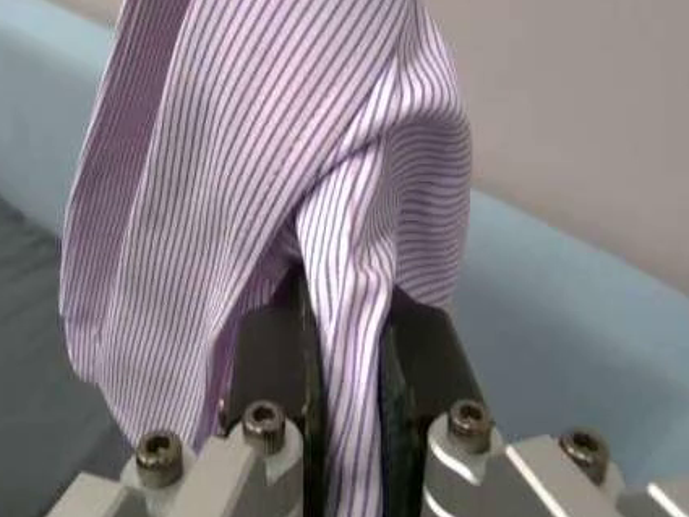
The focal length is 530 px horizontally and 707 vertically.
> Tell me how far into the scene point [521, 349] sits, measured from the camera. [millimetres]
673 millimetres, roughly.
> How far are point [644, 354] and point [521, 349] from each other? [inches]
About 5.0 inches apart.
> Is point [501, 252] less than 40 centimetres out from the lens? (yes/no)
No
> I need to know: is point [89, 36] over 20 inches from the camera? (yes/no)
Yes
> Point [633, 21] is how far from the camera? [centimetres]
56.4 centimetres, roughly.
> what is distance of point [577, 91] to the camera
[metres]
It's 0.612 metres away.
